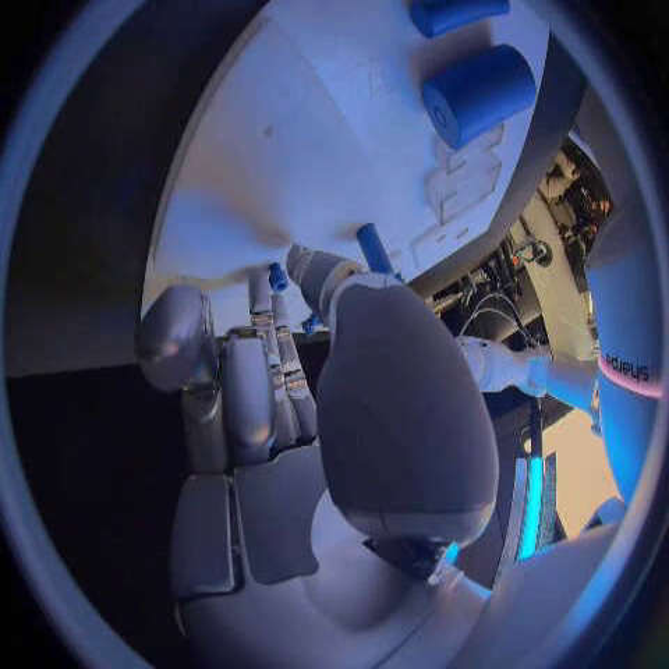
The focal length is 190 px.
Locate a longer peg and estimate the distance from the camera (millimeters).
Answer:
(374, 248), 128 millimeters

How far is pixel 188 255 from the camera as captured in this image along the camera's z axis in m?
0.094

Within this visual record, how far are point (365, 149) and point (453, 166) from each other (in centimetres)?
7.2

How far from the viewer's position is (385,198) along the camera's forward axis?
12.9cm

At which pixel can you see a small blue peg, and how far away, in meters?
[279,276], 0.125 meters

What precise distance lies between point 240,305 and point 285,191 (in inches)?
4.47

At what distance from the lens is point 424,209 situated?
0.514 ft

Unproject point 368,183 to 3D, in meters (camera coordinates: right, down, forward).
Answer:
(0.027, -0.083, 0.110)

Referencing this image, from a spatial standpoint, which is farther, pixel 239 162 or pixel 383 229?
pixel 383 229

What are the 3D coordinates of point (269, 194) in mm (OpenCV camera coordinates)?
(-34, -63, 90)

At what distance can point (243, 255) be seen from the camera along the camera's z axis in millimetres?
121

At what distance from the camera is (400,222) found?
0.537 ft

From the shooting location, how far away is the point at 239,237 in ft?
0.348

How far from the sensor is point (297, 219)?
0.116m

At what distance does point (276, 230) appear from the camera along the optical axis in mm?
116

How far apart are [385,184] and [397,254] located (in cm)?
11.5

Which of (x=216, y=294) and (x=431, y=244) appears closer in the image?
(x=216, y=294)

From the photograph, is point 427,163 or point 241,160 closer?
point 241,160

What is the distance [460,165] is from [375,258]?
0.091 metres
